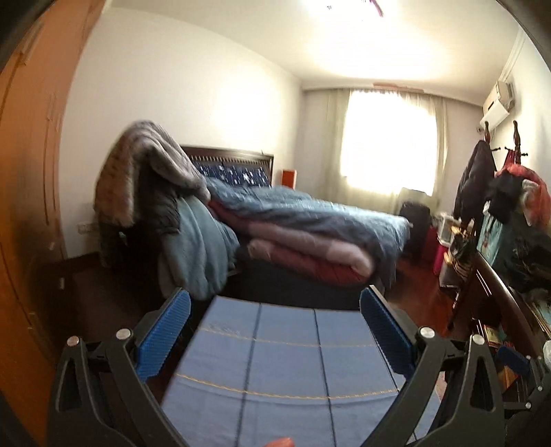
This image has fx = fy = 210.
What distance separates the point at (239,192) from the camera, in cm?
206.4
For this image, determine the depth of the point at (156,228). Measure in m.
0.593
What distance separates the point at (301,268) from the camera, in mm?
819
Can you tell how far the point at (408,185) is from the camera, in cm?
262.7
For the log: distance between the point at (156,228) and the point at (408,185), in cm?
314.9
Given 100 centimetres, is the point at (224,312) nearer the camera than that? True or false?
True
